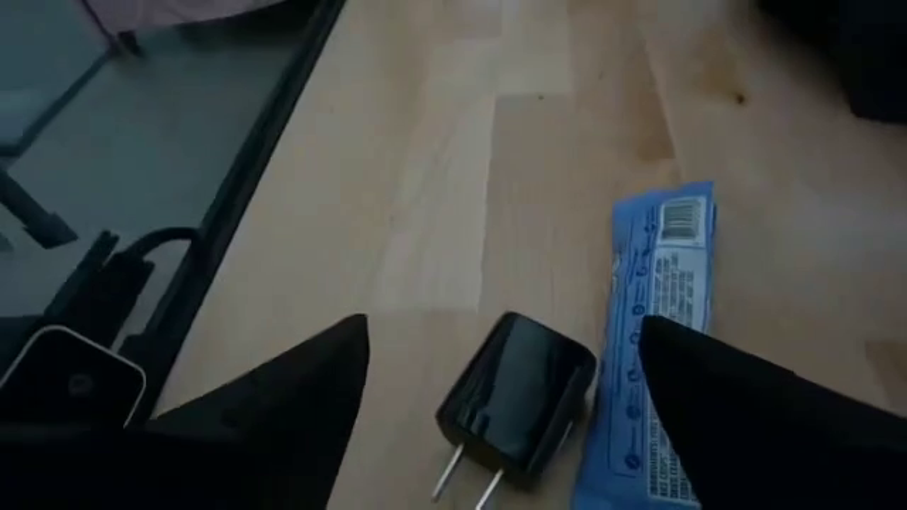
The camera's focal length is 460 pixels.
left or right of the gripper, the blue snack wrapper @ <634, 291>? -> right
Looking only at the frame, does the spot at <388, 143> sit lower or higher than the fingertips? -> higher
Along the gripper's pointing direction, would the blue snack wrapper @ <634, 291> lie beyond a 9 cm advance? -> no
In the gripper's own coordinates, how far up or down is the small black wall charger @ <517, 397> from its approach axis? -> 2.4 cm down
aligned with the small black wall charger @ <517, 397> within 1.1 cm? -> no
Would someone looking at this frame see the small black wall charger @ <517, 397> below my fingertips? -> yes
